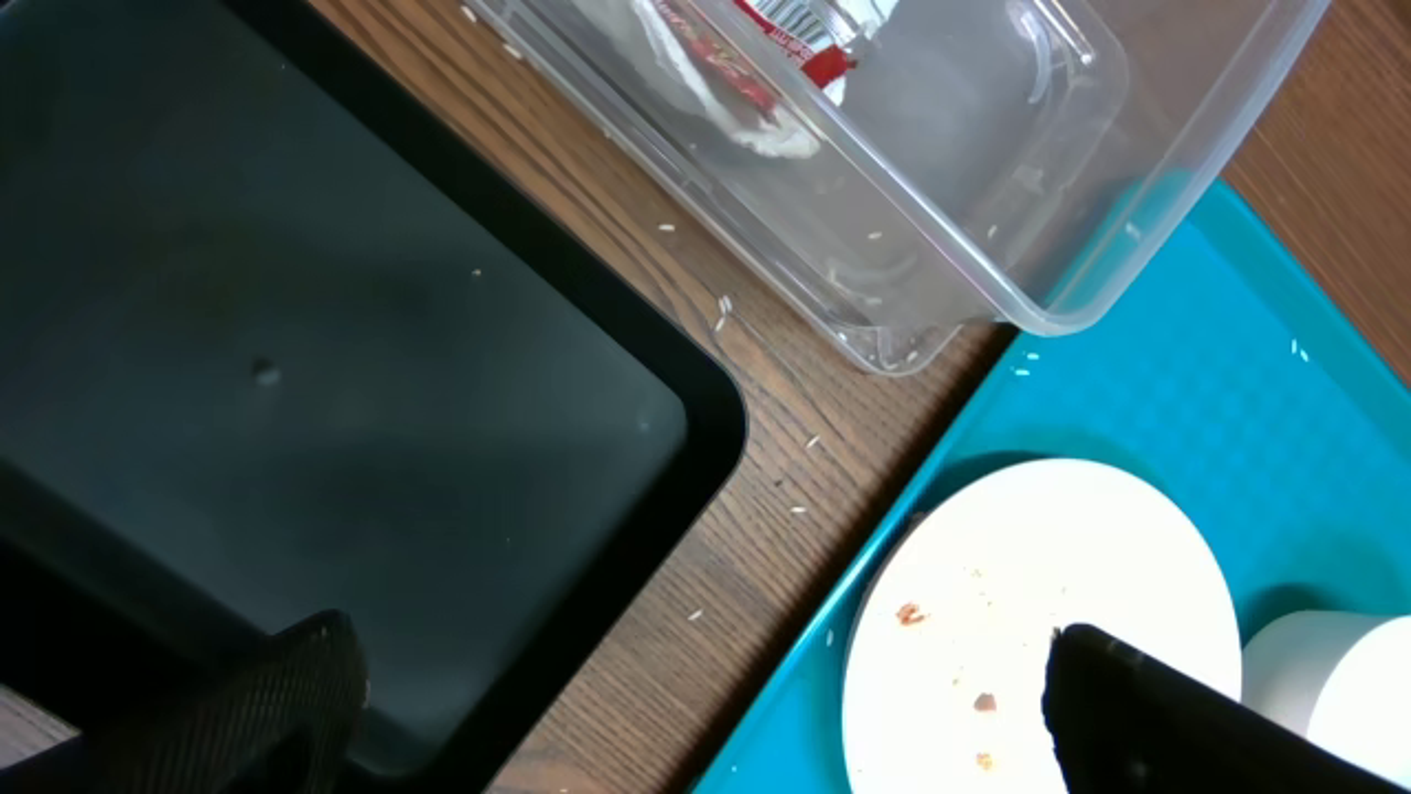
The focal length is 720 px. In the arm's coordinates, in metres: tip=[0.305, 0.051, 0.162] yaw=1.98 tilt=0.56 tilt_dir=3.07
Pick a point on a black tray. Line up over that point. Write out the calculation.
Black tray: pixel (360, 411)
Going straight down, the gripper lands at: (574, 505)
Offset right in the image ~ -0.072 m
Offset up in the image ~ 0.033 m
Image right, in the arm's axes = (cos(yaw), sin(yaw)) = (cos(1.98), sin(1.98)) = (-0.398, 0.917)
Image up, in the arm's axes = (-sin(yaw), cos(yaw)) = (-0.917, -0.398)
Move = offset right * image right + offset up * image up = -0.072 * (-0.398, 0.917) + 0.033 * (-0.917, -0.398) = (-0.002, -0.079) m
Target = tip + move = (0.305, 0.051) + (-0.002, -0.079) = (0.303, -0.028) m
Length of the move = sqrt((-0.002)**2 + (-0.079)**2) = 0.079 m
Lined up before moving (within 0.02 m)? 0.079 >= 0.02, so no
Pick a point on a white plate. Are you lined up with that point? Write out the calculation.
White plate: pixel (1061, 548)
Going straight down, the gripper lands at: (574, 505)
Offset right in the image ~ 0.200 m
Offset up in the image ~ -0.021 m
Image right, in the arm's axes = (cos(yaw), sin(yaw)) = (cos(1.98), sin(1.98)) = (-0.398, 0.917)
Image up, in the arm's axes = (-sin(yaw), cos(yaw)) = (-0.917, -0.398)
Move = offset right * image right + offset up * image up = 0.200 * (-0.398, 0.917) + (-0.021) * (-0.917, -0.398) = (-0.060, 0.192) m
Target = tip + move = (0.305, 0.051) + (-0.060, 0.192) = (0.245, 0.243) m
Length of the move = sqrt((-0.060)**2 + 0.192**2) = 0.201 m
Lined up (within 0.02 m)? 0.201 >= 0.02, so no
